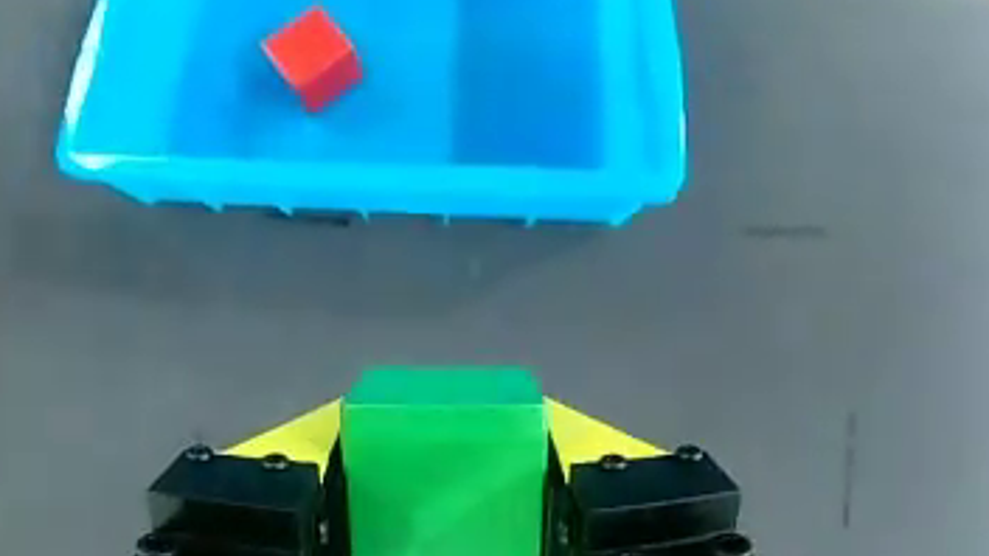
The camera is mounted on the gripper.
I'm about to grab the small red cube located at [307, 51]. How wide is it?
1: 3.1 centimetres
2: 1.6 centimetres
1
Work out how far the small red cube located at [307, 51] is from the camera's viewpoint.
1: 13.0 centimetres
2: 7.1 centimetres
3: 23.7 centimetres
3
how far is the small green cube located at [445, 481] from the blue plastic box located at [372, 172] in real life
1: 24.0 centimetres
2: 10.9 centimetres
2
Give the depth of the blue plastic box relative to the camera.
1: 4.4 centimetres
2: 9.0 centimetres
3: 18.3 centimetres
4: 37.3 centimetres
3
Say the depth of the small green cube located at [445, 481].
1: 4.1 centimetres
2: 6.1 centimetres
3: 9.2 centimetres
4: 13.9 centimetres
3
